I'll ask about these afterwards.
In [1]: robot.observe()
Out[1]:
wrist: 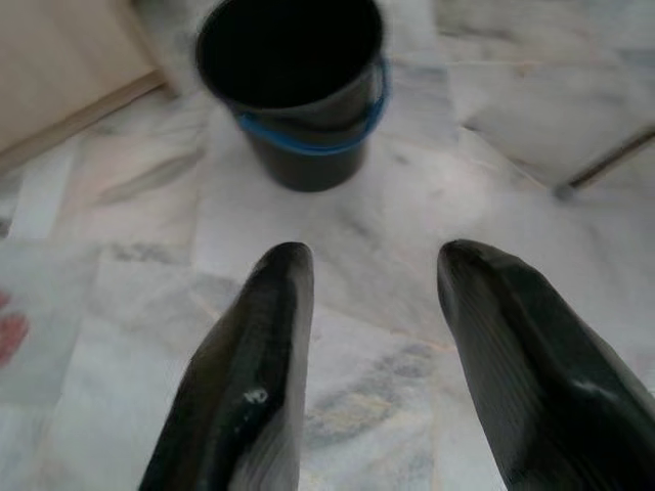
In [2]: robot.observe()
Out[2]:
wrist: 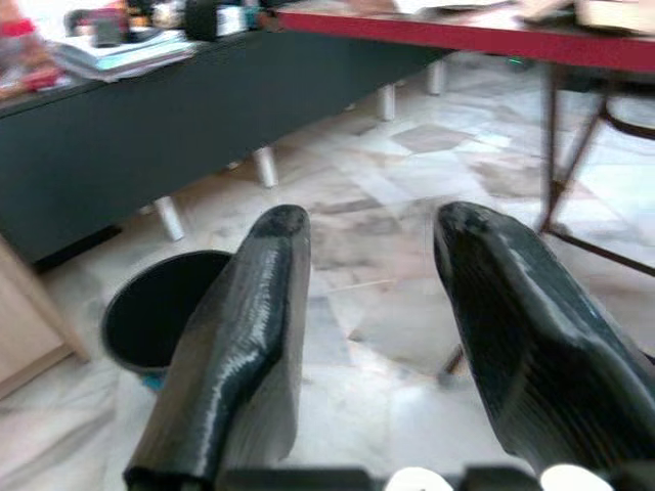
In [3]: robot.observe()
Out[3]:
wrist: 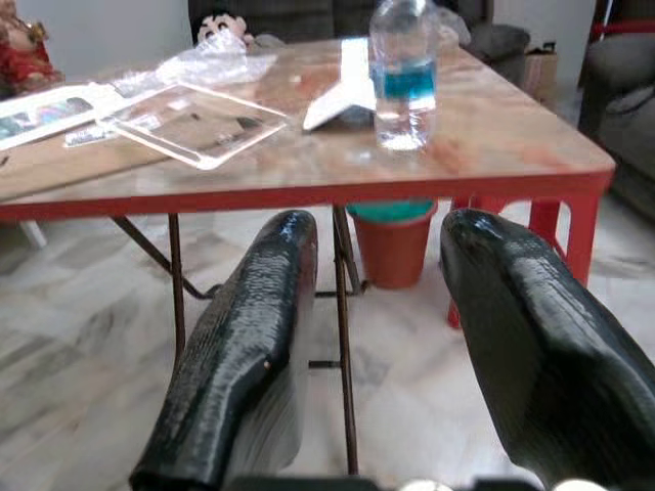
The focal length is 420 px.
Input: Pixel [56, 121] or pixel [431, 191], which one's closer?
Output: pixel [431, 191]
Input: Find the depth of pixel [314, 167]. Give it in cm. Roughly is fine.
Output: 33 cm
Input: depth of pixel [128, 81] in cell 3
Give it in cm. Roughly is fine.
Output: 64 cm
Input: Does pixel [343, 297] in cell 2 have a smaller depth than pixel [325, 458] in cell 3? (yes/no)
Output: no
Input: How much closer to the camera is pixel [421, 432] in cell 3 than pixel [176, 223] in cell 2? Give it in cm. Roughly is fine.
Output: 45 cm
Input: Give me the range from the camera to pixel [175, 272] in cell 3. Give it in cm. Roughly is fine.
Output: 90 cm
